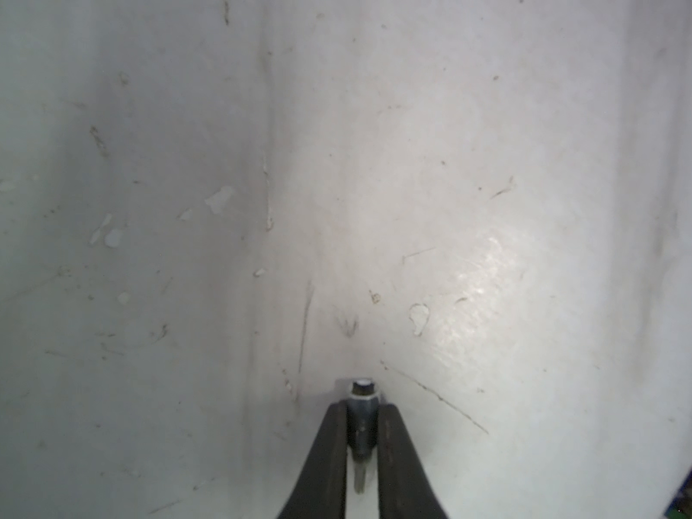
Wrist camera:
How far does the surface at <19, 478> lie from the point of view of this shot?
10.8 cm
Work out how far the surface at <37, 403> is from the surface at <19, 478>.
2.6 cm
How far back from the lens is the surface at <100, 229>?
9.9 cm
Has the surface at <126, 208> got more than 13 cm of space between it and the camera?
no
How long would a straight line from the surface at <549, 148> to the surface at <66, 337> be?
16.7 cm
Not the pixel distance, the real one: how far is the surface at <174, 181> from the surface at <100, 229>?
2.8 cm
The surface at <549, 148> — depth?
8.9 cm
